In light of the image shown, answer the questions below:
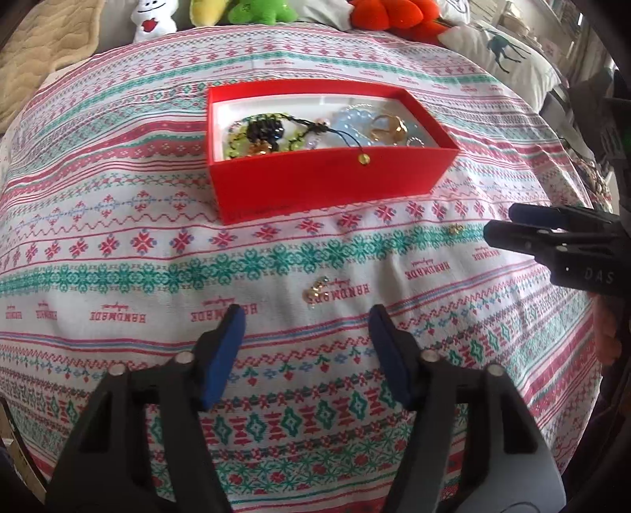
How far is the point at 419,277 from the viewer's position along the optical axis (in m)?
0.153

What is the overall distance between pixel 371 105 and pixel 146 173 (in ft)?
0.661

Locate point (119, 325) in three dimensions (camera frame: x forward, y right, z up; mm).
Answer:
(108, -111, -46)

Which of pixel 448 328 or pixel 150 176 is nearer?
pixel 448 328

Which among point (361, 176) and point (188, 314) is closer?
point (188, 314)

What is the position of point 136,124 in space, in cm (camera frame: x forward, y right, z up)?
(17.3, -16.7, 12.3)

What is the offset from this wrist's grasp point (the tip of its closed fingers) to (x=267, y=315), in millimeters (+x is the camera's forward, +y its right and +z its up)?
(2, -21, -3)

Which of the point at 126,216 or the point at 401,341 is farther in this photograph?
the point at 126,216

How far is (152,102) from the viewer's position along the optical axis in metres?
0.193

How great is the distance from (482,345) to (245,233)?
6.98 inches

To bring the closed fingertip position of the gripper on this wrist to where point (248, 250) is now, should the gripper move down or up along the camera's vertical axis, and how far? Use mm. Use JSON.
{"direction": "up", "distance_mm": 34}

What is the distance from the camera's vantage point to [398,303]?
14.5 centimetres

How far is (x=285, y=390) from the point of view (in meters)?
0.110

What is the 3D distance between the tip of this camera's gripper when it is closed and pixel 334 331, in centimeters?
2.1

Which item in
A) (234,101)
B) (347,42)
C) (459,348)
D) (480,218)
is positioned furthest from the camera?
(347,42)

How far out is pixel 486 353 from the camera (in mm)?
117

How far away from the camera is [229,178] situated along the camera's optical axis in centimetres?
12.2

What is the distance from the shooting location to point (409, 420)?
0.099m

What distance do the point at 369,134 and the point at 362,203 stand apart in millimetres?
54

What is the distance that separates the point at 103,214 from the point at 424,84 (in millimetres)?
473

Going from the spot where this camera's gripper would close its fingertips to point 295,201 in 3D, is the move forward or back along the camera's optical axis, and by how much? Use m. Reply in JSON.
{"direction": "forward", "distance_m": 0.025}

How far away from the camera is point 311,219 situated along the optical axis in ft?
0.541

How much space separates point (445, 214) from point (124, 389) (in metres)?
0.233

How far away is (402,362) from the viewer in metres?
0.072

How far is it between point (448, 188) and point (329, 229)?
139 millimetres

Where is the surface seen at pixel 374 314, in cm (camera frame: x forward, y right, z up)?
(10.4, 3.1, -3.0)

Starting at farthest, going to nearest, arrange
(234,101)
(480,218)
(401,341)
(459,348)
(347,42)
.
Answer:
(347,42)
(480,218)
(234,101)
(459,348)
(401,341)
